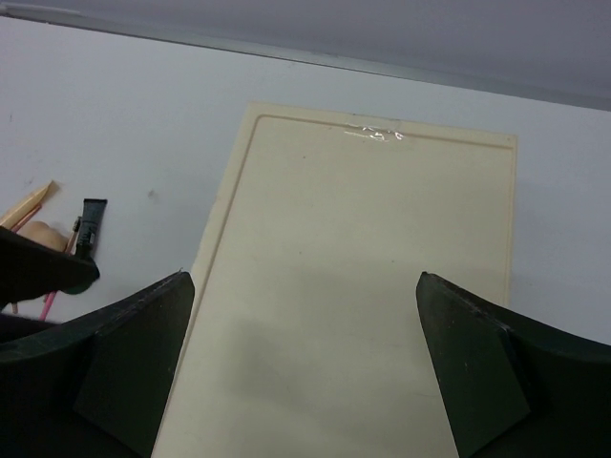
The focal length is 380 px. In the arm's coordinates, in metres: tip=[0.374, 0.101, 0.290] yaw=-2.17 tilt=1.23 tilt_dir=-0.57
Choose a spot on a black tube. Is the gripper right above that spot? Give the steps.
Black tube: at (92, 224)
Spot straight below the gripper: (313, 303)
Offset right in the picture ≈ -0.306 m
Offset up in the picture ≈ 0.146 m
Picture right, in the arm's axes = (cos(yaw), sin(yaw)) = (cos(-2.17), sin(-2.17)) = (-0.564, -0.826)
Picture up, in the arm's axes = (-sin(yaw), cos(yaw)) = (0.826, -0.564)
Move = offset right · picture right + offset up · picture up = -0.306 · (-0.564, -0.826) + 0.146 · (0.826, -0.564) = (0.293, 0.170) m
Goal = tip + move = (0.374, 0.101) + (0.293, 0.170) = (0.667, 0.271) m
Length of the move = √(0.293² + 0.170²) = 0.339 m
Lined up (within 0.02 m)? 0.339 ≥ 0.02, so no
